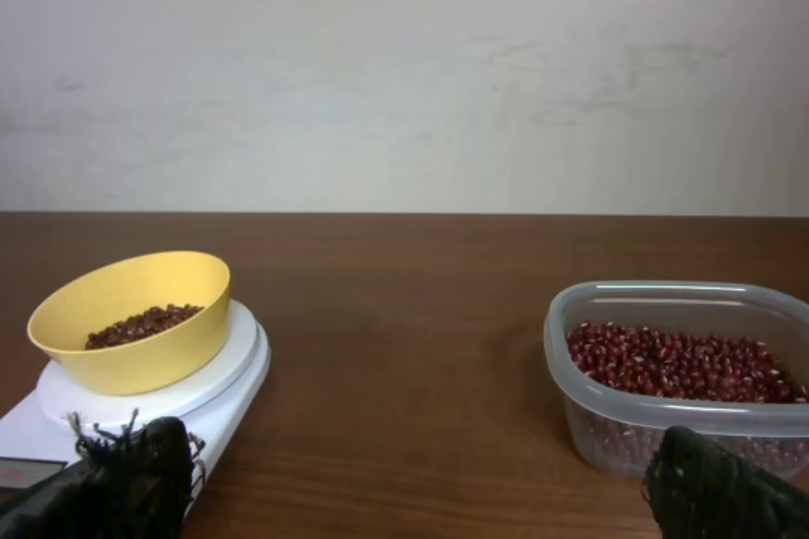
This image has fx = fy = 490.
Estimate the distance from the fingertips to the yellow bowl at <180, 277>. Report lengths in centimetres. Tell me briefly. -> approx 33.7cm
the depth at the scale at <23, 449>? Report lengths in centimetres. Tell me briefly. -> Maybe 29.0cm.
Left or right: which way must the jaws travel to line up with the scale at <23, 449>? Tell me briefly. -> Pretty sure it's left.
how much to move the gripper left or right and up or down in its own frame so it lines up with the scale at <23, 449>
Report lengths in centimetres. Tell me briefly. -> Shift 24.4cm to the left and 14.9cm down.
